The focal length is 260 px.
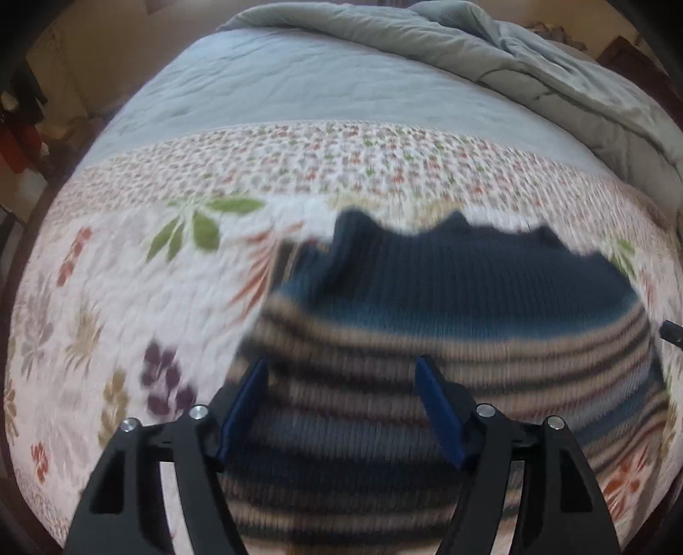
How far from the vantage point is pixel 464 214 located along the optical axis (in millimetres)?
254

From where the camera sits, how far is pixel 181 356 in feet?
0.61

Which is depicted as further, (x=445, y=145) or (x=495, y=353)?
(x=445, y=145)

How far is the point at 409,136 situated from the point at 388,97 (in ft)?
0.45

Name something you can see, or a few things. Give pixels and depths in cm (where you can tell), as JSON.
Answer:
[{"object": "floral quilt", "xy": [128, 299], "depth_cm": 20.2}, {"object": "striped knit sweater", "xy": [448, 325], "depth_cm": 17.8}, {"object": "grey comforter", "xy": [491, 47]}]

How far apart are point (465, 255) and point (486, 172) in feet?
0.57

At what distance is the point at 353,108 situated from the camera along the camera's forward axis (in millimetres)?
345

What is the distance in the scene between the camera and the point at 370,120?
32.8cm

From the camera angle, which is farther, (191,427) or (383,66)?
(383,66)

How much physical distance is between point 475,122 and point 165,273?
50.4cm

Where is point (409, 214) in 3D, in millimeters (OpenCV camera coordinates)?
(68, -76, 252)

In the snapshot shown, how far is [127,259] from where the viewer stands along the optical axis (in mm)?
218

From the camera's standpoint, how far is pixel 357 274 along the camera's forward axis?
0.640 feet

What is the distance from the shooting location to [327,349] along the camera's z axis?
0.556 feet

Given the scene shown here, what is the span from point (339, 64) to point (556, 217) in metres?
0.54

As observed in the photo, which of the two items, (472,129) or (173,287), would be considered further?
(472,129)

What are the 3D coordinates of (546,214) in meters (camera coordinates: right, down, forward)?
(0.275, -0.103, 0.262)

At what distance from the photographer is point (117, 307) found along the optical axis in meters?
0.20
